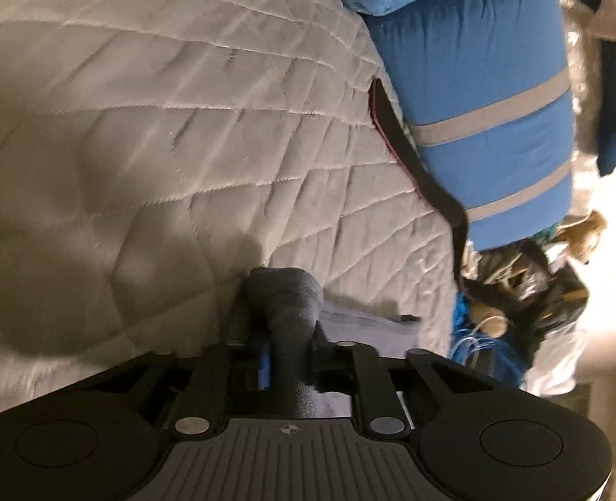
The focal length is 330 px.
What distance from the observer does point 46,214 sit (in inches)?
3.30

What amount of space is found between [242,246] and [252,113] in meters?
0.08

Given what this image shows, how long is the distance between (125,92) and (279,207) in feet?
0.35

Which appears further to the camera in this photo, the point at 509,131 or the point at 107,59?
the point at 509,131

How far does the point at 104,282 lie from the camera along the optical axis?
0.334 ft

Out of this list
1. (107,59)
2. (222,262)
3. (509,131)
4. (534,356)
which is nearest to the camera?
(107,59)

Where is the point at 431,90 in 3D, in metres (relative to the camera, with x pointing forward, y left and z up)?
(0.402, -0.174, 0.223)

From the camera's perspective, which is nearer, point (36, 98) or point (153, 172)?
point (36, 98)

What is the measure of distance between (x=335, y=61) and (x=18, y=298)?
290 millimetres

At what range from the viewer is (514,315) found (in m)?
0.71

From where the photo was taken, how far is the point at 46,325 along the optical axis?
0.08 m

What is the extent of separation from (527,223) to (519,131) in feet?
0.89

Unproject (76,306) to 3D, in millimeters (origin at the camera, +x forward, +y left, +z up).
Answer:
(91, 78, -19)

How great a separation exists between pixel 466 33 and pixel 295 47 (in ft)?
0.91

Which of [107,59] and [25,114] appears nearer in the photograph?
[25,114]

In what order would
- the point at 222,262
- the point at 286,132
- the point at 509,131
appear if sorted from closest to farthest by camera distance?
the point at 222,262 < the point at 286,132 < the point at 509,131

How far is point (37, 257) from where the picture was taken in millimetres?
81

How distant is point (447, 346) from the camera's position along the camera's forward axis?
0.63 metres

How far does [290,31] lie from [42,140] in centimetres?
19.8

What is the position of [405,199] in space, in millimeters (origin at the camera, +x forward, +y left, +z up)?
(436, -134, 69)

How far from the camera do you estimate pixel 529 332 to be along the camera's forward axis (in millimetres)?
696

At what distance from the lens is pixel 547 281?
692mm

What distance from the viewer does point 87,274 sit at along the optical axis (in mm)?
96
